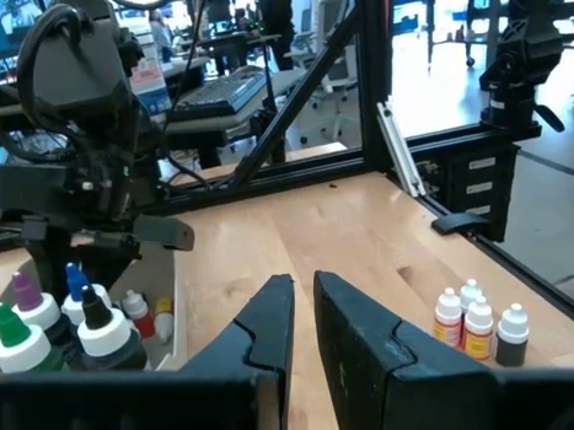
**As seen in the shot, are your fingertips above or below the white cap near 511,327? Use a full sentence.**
The fingertips appear above the white cap near 511,327 in the shot.

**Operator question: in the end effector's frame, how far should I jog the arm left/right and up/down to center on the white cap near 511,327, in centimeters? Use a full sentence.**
The in-plane displacement from the gripper axis to the white cap near 511,327 amounts to 15.5 cm to the right and 10.5 cm down.

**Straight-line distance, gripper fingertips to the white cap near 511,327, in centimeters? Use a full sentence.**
Distance from the claw tips to the white cap near 511,327 is estimated at 22.5 cm.

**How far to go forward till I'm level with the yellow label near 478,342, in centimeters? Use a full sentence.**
The remaining forward travel before the fingers are even with the yellow label near 478,342 is 13.7 cm.

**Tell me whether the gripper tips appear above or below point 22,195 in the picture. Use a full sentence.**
The gripper tips appear below point 22,195 in the picture.

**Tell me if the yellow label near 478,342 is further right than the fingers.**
Yep

